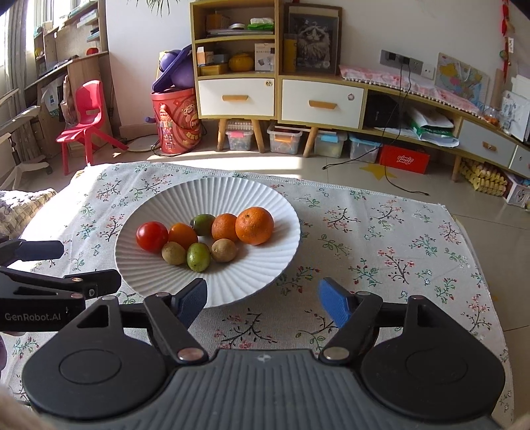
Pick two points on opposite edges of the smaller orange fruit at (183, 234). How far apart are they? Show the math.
Physical span ≈ 2.4 cm
Edges: (179, 244), (188, 225)
Apparent span = √((188 - 179)² + (244 - 225)²) = 21 px
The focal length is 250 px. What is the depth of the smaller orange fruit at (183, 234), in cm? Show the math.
Depth = focal length × physical span / apparent span = 250 × 2.4 / 21 = 28.6 cm
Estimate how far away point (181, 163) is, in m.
1.16
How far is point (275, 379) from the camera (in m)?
0.05
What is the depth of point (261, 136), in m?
1.17
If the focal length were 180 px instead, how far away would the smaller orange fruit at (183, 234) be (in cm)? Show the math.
Depth = focal length × physical span / apparent span = 180 × 2.4 / 21 = 20.6 cm
